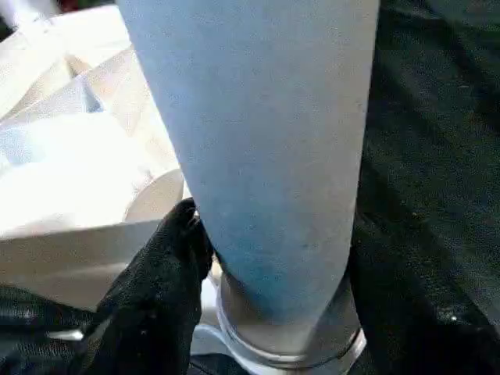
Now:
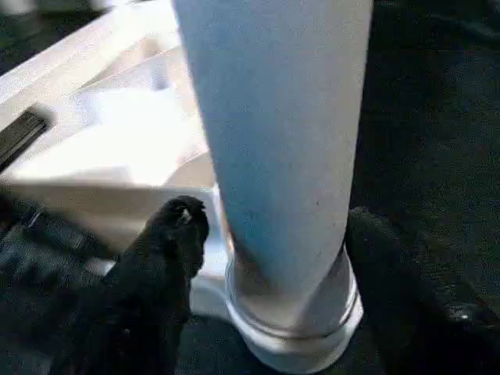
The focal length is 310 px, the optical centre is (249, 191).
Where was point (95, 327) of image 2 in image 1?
on the gripper
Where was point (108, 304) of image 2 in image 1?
on the gripper
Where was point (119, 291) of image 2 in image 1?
on the gripper
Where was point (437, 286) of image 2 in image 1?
on the gripper
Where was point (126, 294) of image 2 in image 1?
on the gripper
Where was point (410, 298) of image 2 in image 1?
on the gripper
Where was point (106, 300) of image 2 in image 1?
on the gripper
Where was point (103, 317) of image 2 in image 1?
on the gripper
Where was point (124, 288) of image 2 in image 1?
on the gripper
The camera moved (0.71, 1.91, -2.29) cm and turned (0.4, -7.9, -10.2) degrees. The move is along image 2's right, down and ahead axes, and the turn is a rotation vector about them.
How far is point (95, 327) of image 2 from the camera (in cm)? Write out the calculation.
In image 1: it moves with the camera, so can't triangulate
Depth ≈ 5.9 cm
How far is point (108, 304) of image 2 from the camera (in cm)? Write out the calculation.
In image 1: it moves with the camera, so can't triangulate
Depth ≈ 6.3 cm
